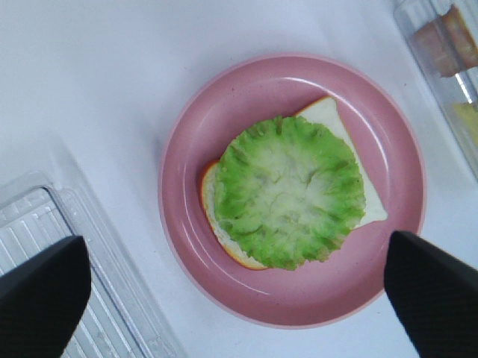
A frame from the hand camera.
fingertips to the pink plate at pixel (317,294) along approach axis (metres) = 0.142
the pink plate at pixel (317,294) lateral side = right
